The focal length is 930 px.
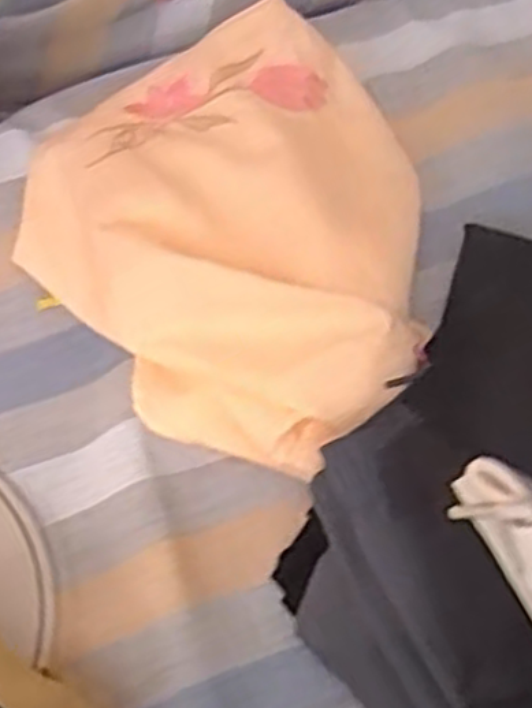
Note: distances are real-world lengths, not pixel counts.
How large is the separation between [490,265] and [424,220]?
0.103 metres

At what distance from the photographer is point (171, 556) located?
0.586m

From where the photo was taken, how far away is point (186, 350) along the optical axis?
605 millimetres

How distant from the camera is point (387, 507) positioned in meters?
0.503

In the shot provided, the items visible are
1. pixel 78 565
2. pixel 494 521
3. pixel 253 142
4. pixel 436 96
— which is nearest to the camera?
pixel 494 521

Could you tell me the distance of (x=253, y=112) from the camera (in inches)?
27.13

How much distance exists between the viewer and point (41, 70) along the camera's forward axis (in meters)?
0.801

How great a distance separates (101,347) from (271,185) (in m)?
0.166

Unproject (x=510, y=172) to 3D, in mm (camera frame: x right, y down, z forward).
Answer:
(186, -139, 719)

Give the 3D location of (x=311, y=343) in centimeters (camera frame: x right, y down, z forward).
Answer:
(2.8, -0.7, 58.4)

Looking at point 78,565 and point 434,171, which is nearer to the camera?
point 78,565

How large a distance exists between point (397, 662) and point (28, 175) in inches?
17.11

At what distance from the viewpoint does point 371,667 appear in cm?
51.2

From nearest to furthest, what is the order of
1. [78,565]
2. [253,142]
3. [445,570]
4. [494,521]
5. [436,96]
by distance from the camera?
[494,521]
[445,570]
[78,565]
[253,142]
[436,96]

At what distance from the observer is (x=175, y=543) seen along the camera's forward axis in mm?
589

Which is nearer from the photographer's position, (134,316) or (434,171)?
(134,316)

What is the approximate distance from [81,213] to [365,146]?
222 millimetres

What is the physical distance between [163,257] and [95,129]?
0.147m

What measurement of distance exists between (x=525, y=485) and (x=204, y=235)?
0.929 feet

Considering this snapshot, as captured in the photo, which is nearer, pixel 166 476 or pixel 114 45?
pixel 166 476

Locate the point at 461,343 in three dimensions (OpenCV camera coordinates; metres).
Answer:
(0.127, -0.007, 0.613)

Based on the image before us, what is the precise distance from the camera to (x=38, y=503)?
61.0 cm

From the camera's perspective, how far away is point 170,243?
24.22 inches
